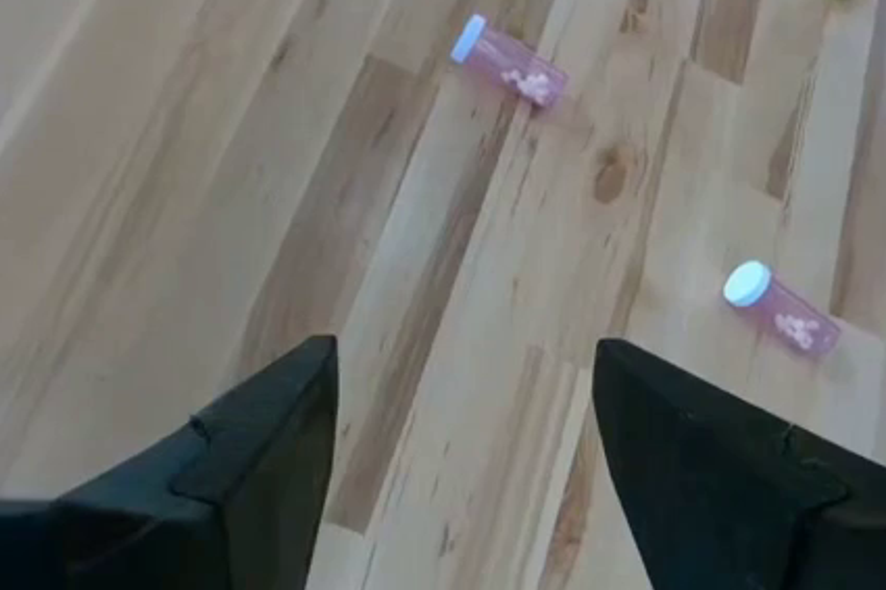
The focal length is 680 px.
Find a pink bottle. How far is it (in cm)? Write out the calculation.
Pixel: (488, 51)
Opposite edges: (461, 34), (562, 89)
Span in pixels = sqrt((562 - 461)^2 + (89 - 34)^2) = 115 px
True span ≈ 6.6 cm
Distance = focal length * true span / span in pixels = 680 * 6.6 / 115 = 39.0 cm
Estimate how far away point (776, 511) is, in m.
0.062
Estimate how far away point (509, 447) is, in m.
0.339
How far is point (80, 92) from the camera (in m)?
0.327
